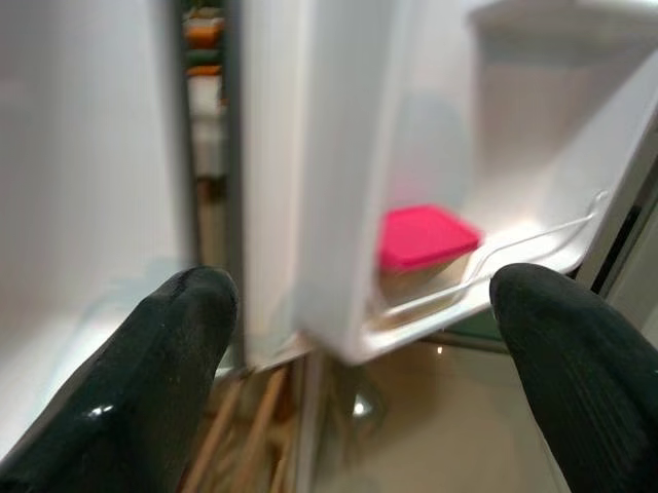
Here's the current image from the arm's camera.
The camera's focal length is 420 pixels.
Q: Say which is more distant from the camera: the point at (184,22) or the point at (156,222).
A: point at (156,222)
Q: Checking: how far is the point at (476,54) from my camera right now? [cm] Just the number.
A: 26.4
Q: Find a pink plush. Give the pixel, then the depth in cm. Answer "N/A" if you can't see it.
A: N/A
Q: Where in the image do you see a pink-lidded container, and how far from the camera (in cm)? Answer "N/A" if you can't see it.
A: (427,236), 28.0 centimetres
